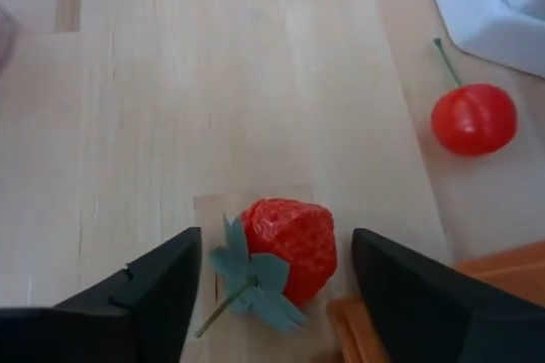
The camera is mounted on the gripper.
fingertips to the flat orange-brown rectangle under 14 cm? Answer yes or no. Answer: Yes
Need to know: does aligning with the red cherry require a leftward move of the jaws? Answer yes or no. Answer: No
How far does the arm still need to advance before the fingertips are even with the red cherry in centimeters? Tell me briefly. Answer: The red cherry: 1.3 cm.
how far left-right is the toy strawberry relative to the hand
Answer in centimeters. Tell me briefly. Answer: About 0.2 cm right, I think.
Tell me how far into the scene the toy strawberry sits, measured from the camera. Answer in centimeters. Tell me briefly. Answer: I'd say 9.1 cm.
